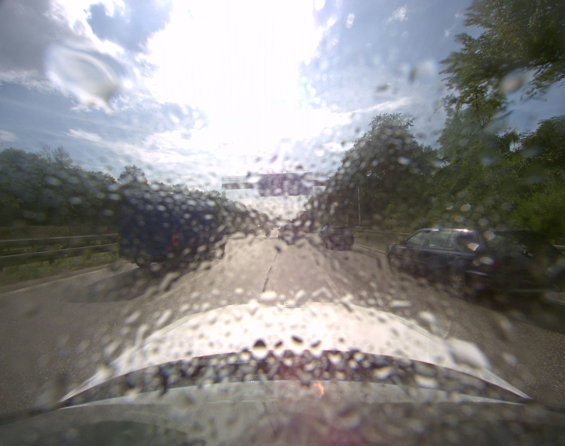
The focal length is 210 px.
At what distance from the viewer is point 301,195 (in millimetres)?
31050

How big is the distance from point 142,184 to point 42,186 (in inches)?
786

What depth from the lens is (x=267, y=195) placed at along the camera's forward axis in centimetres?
3087

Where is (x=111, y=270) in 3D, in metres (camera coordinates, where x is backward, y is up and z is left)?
(-7.33, -1.67, 6.08)

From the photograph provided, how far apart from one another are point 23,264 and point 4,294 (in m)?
0.96

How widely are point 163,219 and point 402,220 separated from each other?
73.7 ft

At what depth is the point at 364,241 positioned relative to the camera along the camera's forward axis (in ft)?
56.3

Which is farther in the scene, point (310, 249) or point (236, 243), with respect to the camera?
point (236, 243)

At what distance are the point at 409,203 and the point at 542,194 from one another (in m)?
13.6

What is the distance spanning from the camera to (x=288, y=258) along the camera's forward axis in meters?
9.34

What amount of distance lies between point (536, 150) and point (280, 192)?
79.5ft

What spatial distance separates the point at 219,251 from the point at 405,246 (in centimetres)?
851

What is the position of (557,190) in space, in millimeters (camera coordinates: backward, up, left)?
(-10866, 1568, -13933)

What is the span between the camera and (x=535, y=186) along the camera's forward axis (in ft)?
40.1

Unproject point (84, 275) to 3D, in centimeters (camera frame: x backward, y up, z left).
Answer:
(-678, -169, 647)

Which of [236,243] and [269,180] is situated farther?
[269,180]

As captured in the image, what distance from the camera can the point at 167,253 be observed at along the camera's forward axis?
6.53 m

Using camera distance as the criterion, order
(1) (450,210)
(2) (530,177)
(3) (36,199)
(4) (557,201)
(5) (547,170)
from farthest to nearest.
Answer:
(3) (36,199) > (1) (450,210) > (2) (530,177) > (5) (547,170) > (4) (557,201)

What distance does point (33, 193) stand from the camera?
48882 millimetres

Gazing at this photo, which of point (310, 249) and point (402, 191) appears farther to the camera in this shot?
point (402, 191)

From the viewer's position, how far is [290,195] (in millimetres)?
30833

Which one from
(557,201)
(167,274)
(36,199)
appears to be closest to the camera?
(167,274)

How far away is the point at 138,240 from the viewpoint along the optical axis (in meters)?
6.48
